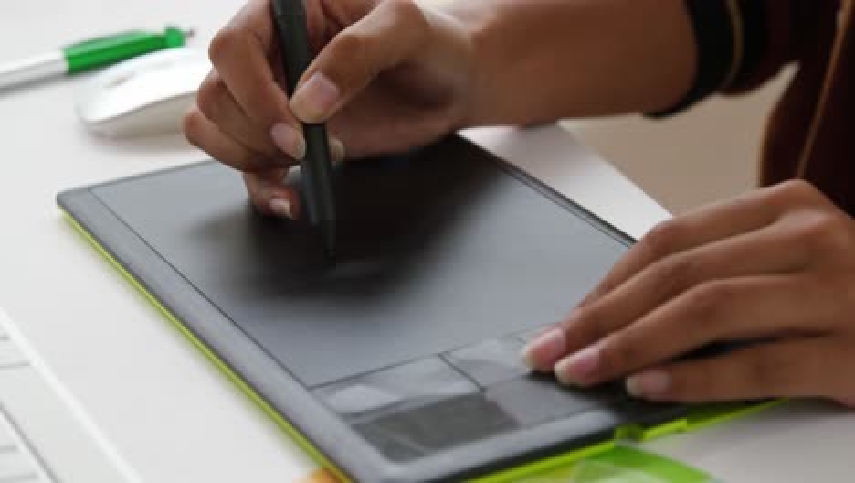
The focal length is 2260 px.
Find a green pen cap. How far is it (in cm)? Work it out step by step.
Position in the image: (121, 48)
Opposite edges: (66, 59), (190, 33)
Size in the image = sqrt((190 - 66)^2 + (59 - 33)^2) = 127 px
Real size ≈ 6.9 cm
Distance = focal length * real size / size in the image = 2260 * 6.9 / 127 = 122.8 cm
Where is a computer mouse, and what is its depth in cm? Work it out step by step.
Position in the image: (143, 94)
Opposite edges: (81, 119), (209, 66)
Size in the image = sqrt((209 - 81)^2 + (119 - 66)^2) = 139 px
Real size ≈ 7.1 cm
Distance = focal length * real size / size in the image = 2260 * 7.1 / 139 = 115.4 cm
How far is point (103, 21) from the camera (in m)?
1.308
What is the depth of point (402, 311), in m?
0.940
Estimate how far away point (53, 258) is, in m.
1.015
